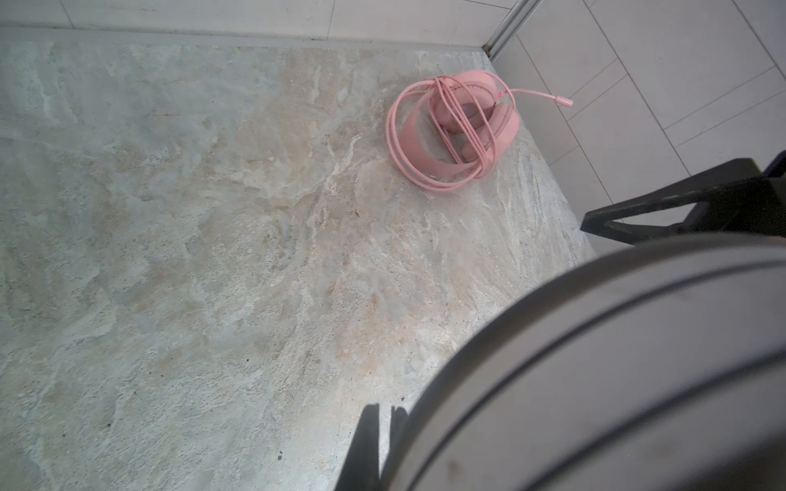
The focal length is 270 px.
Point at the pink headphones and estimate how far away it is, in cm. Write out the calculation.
Pixel: (462, 97)
Endpoints: (437, 76), (501, 154)
Span in the image = √((501 - 437)² + (154 - 76)²) = 101 px
Real span ≈ 15.8 cm
Distance = focal length · real span / span in the image = 270 · 15.8 / 101 = 42.2 cm
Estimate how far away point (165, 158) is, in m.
0.307
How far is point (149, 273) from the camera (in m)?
0.270
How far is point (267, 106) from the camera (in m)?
0.379
